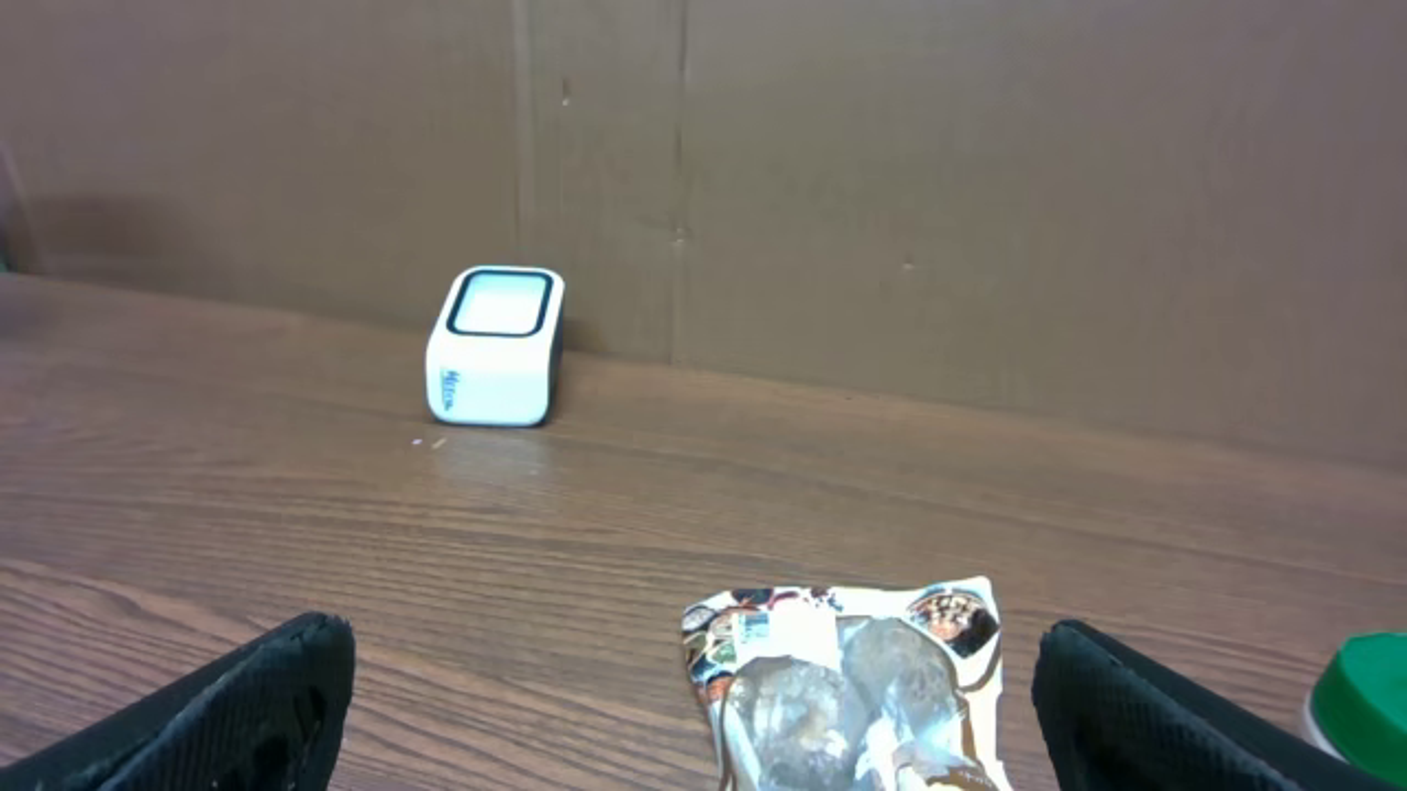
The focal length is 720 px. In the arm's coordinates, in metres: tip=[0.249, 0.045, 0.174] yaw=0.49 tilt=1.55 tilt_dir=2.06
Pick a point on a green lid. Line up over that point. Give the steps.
Green lid: at (1359, 691)
Where the gripper would land: below the picture
Gap right in the picture ≈ 0.225 m
Gap up in the picture ≈ 0.100 m
Picture right, in the arm's axes = (cos(yaw), sin(yaw)) = (cos(0.49), sin(0.49)) = (0.882, 0.471)
Picture up, in the arm's axes = (-sin(yaw), cos(yaw)) = (-0.471, 0.882)
Move = gap right · picture right + gap up · picture up = 0.225 · (0.882, 0.471) + 0.100 · (-0.471, 0.882) = (0.151, 0.194) m
Goal = tip + move = (0.249, 0.045) + (0.151, 0.194) = (0.400, 0.239) m
Distance to move = √(0.151² + 0.194²) = 0.246 m
Already lined up (within 0.02 m)? 0.246 ≥ 0.02, so no
